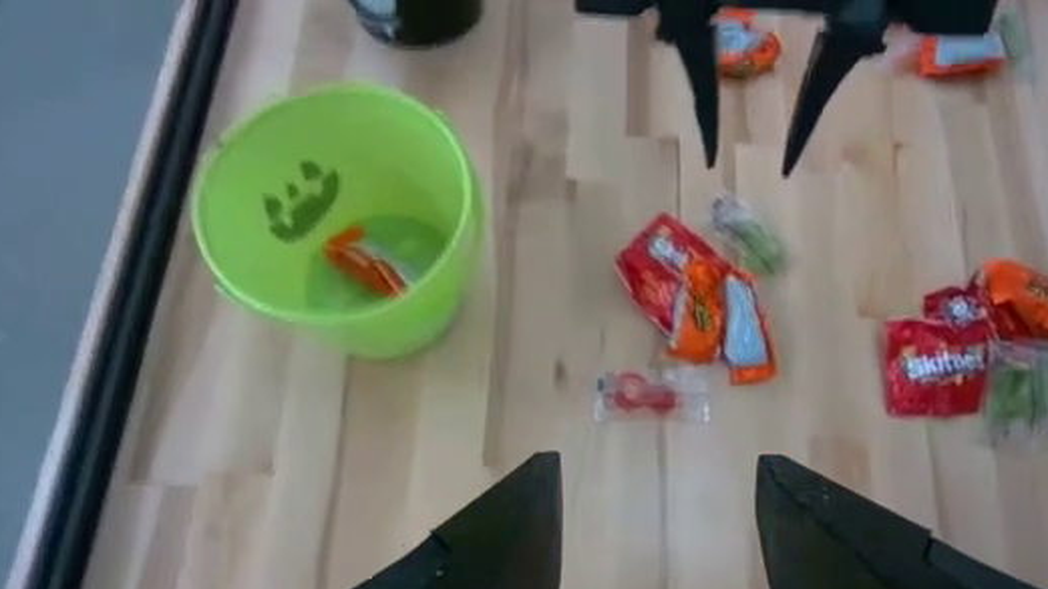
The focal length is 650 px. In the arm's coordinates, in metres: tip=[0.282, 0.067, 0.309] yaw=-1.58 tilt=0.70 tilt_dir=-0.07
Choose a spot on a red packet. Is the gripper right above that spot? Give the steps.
Red packet: at (934, 352)
Where the gripper would land: (594, 571)
Error right in the image ≈ 0.238 m
Error up in the image ≈ 0.146 m
Image right, in the arm's axes = (cos(yaw), sin(yaw)) = (cos(-1.58), sin(-1.58)) = (-0.009, -1.000)
Image up, in the arm's axes = (-sin(yaw), cos(yaw)) = (1.000, -0.009)
Move = error right · image right + error up · image up = 0.238 · (-0.009, -1.000) + 0.146 · (1.000, -0.009) = (0.144, -0.239) m
New position = tip + move = (0.282, 0.067) + (0.144, -0.239) = (0.426, -0.172) m
Length of the move = √(0.144² + (-0.239)²) = 0.279 m
Lined up (within 0.02 m)? 0.279 ≥ 0.02, so no
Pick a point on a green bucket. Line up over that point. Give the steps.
Green bucket: at (344, 157)
Where the gripper would land: (594, 571)
Error right in the image ≈ -0.164 m
Error up in the image ≈ 0.249 m
Image right, in the arm's axes = (cos(yaw), sin(yaw)) = (cos(-1.58), sin(-1.58)) = (-0.009, -1.000)
Image up, in the arm's axes = (-sin(yaw), cos(yaw)) = (1.000, -0.009)
Move = error right · image right + error up · image up = -0.164 · (-0.009, -1.000) + 0.249 · (1.000, -0.009) = (0.250, 0.162) m
New position = tip + move = (0.282, 0.067) + (0.250, 0.162) = (0.532, 0.229) m
Length of the move = √(0.250² + 0.162²) = 0.298 m
Lined up before the move (within 0.02 m)? 0.298 ≥ 0.02, so no
